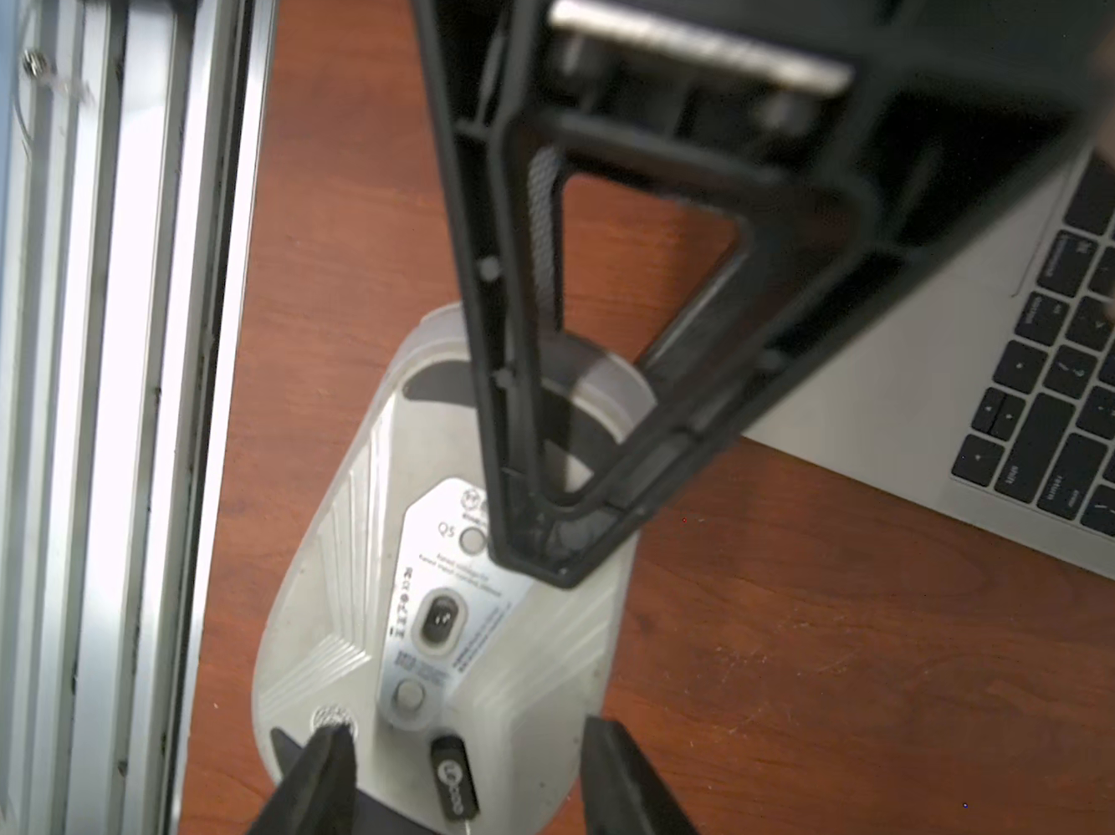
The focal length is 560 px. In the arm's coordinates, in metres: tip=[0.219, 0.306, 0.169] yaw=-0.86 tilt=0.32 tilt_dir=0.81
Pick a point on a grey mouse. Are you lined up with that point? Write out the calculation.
Grey mouse: pixel (322, 622)
Spot straight below the gripper: (480, 742)
Error right in the picture ≈ -0.028 m
Error up in the picture ≈ 0.019 m
Picture right, in the arm's axes = (cos(yaw), sin(yaw)) = (cos(-0.86), sin(-0.86)) = (0.652, -0.758)
Picture up, in the arm's axes = (-sin(yaw), cos(yaw)) = (0.758, 0.652)
Move = error right × picture right + error up × picture up = -0.028 × (0.652, -0.758) + 0.019 × (0.758, 0.652) = (-0.004, 0.034) m
New position = tip + move = (0.219, 0.306) + (-0.004, 0.034) = (0.215, 0.340) m
Distance to move = √((-0.004)² + 0.034²) = 0.034 m
Lined up (within 0.02 m)? 0.034 ≥ 0.02, so no
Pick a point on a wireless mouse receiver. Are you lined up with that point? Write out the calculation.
Wireless mouse receiver: pixel (455, 785)
Spot straight below the gripper: (480, 742)
Error right in the picture ≈ -0.005 m
Error up in the picture ≈ -0.007 m
Picture right, in the arm's axes = (cos(yaw), sin(yaw)) = (cos(-0.86), sin(-0.86)) = (0.652, -0.758)
Picture up, in the arm's axes = (-sin(yaw), cos(yaw)) = (0.758, 0.652)
Move = error right × picture right + error up × picture up = -0.005 × (0.652, -0.758) + (-0.007) × (0.758, 0.652) = (-0.009, -0.001) m
New position = tip + move = (0.219, 0.306) + (-0.009, -0.001) = (0.210, 0.305) m
Distance to move = √((-0.009)² + (-0.001)²) = 0.009 m
Lined up (within 0.02 m)? 0.009 < 0.02, so yes
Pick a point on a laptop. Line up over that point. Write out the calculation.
Laptop: pixel (912, 431)
Spot straight below the gripper: (480, 742)
Error right in the picture ≈ 0.177 m
Error up in the picture ≈ 0.034 m
Picture right, in the arm's axes = (cos(yaw), sin(yaw)) = (cos(-0.86), sin(-0.86)) = (0.652, -0.758)
Picture up, in the arm's axes = (-sin(yaw), cos(yaw)) = (0.758, 0.652)
Move = error right × picture right + error up × picture up = 0.177 × (0.652, -0.758) + 0.034 × (0.758, 0.652) = (0.141, -0.112) m
New position = tip + move = (0.219, 0.306) + (0.141, -0.112) = (0.360, 0.194) m
Distance to move = √(0.141² + (-0.112)²) = 0.180 m
Lined up already (within 0.02 m)? 0.180 ≥ 0.02, so no
